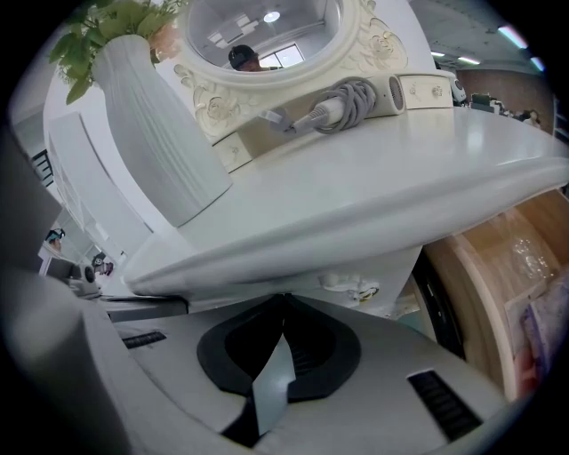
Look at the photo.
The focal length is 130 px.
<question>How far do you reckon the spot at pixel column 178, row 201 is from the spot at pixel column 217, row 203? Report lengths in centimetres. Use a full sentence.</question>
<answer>Measured point to point, the spot at pixel column 178, row 201 and the spot at pixel column 217, row 203 are 3.8 cm apart.</answer>
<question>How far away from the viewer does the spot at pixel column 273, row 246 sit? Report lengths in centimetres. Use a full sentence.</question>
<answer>Seen from the camera, the spot at pixel column 273, row 246 lies at a depth of 4.6 cm.</answer>
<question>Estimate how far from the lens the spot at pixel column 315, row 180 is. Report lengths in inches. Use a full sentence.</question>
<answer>The camera sees the spot at pixel column 315, row 180 at a depth of 3.3 in.</answer>
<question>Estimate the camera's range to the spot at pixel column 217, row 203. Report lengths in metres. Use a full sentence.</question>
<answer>Measured from the camera, the spot at pixel column 217, row 203 is 0.116 m away.</answer>
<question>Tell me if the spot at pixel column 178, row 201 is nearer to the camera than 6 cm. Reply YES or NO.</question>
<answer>NO</answer>
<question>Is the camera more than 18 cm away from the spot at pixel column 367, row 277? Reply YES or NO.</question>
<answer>NO</answer>
